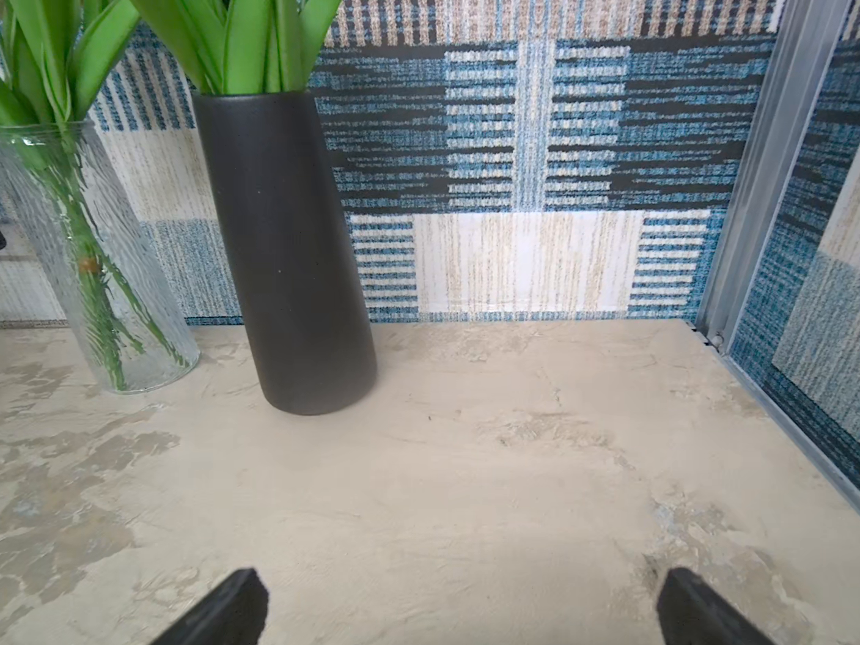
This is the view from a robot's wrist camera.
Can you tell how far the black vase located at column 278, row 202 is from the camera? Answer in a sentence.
I'd estimate 0.263 m.

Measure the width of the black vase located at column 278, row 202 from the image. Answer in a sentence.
That'd be about 0.082 m.

